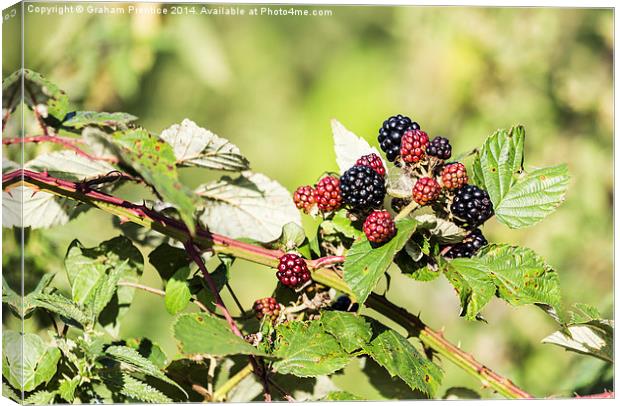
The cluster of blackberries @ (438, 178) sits 57.7 cm from the camera.
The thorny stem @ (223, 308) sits 57.5 cm from the camera.
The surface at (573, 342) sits 61.8 cm from the camera.
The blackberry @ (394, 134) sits 59.2 cm from the camera.
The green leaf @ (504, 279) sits 57.7 cm from the camera.
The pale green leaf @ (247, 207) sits 61.2 cm from the camera.
